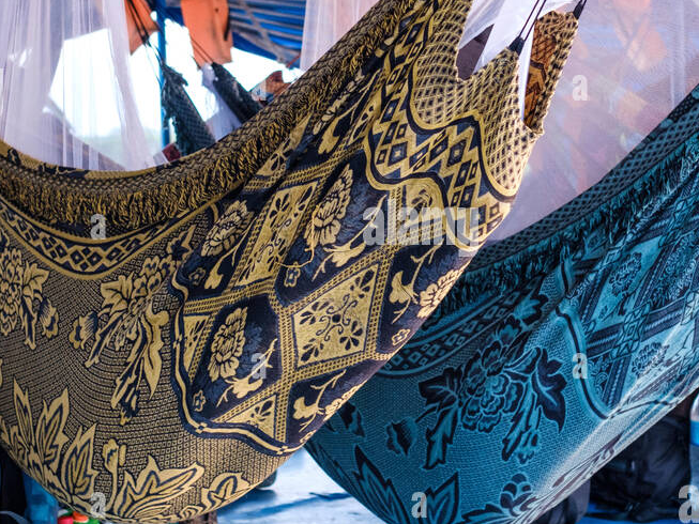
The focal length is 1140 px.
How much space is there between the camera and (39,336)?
165cm

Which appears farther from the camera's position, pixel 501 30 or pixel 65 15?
pixel 65 15

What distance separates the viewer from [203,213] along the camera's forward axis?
1491 mm

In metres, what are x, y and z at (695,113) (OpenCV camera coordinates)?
(0.58, -0.25, 1.88)

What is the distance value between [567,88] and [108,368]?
1.05 metres

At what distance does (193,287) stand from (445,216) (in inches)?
14.2

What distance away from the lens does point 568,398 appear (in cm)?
154

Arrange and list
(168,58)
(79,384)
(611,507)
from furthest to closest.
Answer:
(168,58)
(611,507)
(79,384)

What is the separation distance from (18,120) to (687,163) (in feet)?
3.82

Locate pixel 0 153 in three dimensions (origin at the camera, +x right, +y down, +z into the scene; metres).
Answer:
(-0.54, -0.17, 1.81)

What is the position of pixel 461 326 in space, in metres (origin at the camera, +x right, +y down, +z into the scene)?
(0.17, 0.10, 1.67)

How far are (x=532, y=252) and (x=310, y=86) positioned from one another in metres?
0.47

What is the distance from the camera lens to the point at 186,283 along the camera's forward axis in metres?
1.45

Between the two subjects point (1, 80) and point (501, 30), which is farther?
point (1, 80)

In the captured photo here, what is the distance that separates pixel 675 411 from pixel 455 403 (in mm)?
1702

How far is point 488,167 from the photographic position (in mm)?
1240

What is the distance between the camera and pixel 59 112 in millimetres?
2128

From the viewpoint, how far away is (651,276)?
1.58 metres

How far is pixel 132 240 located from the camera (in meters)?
1.57

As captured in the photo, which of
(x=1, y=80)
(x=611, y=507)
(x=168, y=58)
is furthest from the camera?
(x=168, y=58)

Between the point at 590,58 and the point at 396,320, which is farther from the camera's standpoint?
the point at 590,58

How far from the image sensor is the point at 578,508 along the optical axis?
9.64ft

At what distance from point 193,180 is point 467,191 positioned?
435mm
